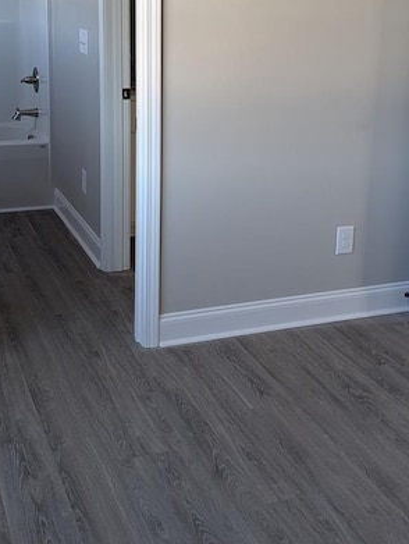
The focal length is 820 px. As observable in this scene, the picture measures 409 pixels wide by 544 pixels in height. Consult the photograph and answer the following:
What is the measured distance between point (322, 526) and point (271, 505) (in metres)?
0.17

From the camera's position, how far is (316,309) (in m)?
3.84

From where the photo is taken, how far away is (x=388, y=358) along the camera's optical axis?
11.6 feet

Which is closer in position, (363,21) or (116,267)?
(363,21)

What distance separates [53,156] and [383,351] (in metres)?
2.70

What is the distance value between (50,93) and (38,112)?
0.35m

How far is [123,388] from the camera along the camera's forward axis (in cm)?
324

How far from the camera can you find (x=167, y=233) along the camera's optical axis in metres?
3.44

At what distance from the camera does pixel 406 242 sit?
12.8 feet

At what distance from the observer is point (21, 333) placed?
3.66 metres

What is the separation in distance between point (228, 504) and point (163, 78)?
1610 mm

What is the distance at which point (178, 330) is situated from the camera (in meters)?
3.59

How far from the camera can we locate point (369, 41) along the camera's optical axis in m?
3.48

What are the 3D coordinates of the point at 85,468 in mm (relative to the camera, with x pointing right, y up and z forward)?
(-384, -627, 2767)

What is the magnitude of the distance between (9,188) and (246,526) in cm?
338

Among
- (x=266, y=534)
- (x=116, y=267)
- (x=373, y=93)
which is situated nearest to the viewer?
(x=266, y=534)

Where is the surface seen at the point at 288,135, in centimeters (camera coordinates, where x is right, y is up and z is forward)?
(37, 59, 349)

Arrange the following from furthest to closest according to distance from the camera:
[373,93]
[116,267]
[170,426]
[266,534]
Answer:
[116,267] → [373,93] → [170,426] → [266,534]

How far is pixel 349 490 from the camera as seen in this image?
2.67 metres

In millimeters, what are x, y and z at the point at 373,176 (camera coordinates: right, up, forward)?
(781, 444, 3718)

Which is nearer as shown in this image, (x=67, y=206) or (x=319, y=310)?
(x=319, y=310)

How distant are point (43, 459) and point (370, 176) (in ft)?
6.23

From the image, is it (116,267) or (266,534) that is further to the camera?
(116,267)
